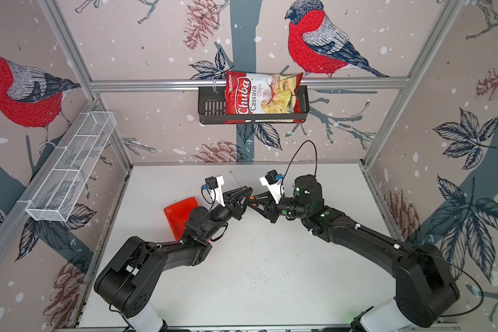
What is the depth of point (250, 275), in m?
0.88
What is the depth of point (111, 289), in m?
0.47
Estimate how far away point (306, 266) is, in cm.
90.1
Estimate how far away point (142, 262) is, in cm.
52.3
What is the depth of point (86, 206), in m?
0.95
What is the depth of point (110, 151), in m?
1.15
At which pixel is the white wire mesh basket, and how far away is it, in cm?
(77, 160), 81.5 cm
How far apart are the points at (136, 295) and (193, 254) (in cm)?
21.3
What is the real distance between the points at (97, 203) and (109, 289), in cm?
64.9
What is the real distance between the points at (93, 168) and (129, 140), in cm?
40.8
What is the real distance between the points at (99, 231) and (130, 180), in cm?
26.7
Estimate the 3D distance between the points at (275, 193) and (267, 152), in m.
0.55
